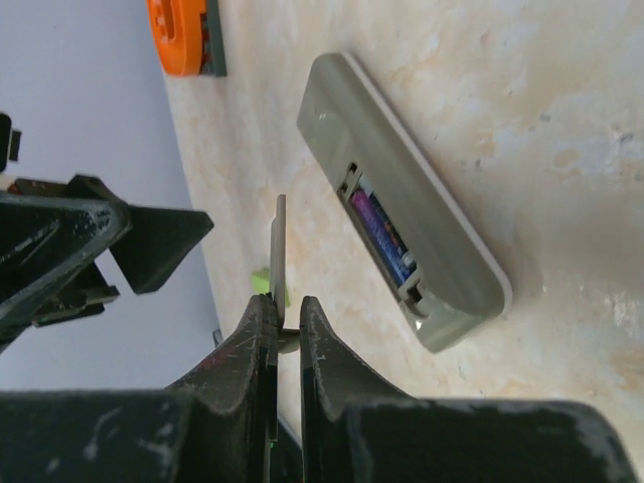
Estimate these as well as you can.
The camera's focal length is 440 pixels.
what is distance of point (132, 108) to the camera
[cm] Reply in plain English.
The estimated depth of point (132, 108) from the camera is 62.7 cm.
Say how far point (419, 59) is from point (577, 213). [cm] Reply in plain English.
The Euclidean distance from point (419, 59) to point (577, 213) measures 7.8 cm.
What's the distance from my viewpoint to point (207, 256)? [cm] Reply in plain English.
Looking through the camera, point (207, 256) is about 61.9 cm away.
